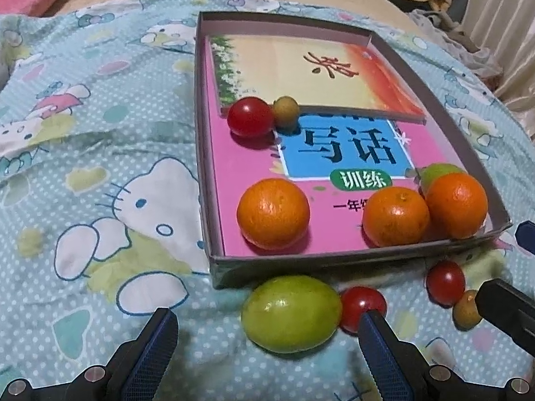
(1) If the robot exchanged the positions of the cherry tomato at (x=446, y=284) and the glossy green fruit at (x=291, y=313), would the glossy green fruit at (x=291, y=313) appear on the right or left of the cherry tomato at (x=446, y=284)?
Solution: Right
(2) Which way does the glossy green fruit at (x=291, y=313) slide in the picture if it's pulled away from the cherry tomato at (x=446, y=284), left or right?
Solution: Left
